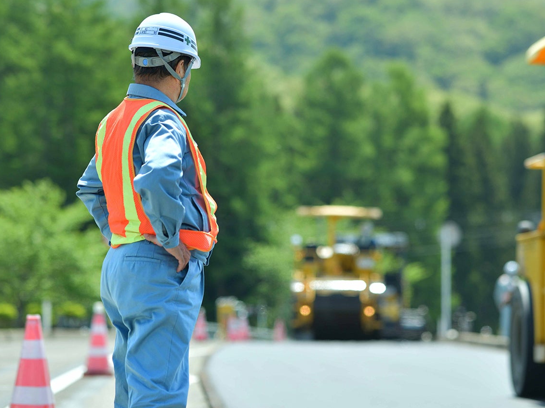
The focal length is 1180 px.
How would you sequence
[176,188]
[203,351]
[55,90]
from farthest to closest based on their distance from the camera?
[55,90], [203,351], [176,188]

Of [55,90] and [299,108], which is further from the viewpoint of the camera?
[299,108]

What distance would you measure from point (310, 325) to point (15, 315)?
990cm

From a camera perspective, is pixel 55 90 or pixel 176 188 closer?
pixel 176 188

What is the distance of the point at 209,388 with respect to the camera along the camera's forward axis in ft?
39.0

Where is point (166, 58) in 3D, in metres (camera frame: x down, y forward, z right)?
(-0.63, 5.17, -0.46)

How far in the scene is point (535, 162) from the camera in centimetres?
1208

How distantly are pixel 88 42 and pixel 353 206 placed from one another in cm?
2012

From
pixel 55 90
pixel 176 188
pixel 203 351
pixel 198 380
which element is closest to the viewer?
pixel 176 188

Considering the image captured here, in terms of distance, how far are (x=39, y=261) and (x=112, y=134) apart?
36.8 m

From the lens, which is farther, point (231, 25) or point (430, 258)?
point (430, 258)

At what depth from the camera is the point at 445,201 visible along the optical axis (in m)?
76.7

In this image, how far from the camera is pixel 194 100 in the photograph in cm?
6113

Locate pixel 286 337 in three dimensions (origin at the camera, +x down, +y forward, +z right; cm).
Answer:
(723, 6346, 75)

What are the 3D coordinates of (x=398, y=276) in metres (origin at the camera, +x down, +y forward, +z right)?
(2.33, 37.73, 4.04)

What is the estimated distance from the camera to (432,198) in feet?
247

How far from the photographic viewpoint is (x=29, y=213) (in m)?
42.4

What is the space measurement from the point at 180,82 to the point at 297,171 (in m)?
66.3

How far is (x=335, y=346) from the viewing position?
1028 inches

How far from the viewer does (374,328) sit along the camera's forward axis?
1308 inches

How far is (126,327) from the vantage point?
17.0 ft

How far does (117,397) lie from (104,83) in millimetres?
55513

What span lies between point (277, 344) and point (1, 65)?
129ft
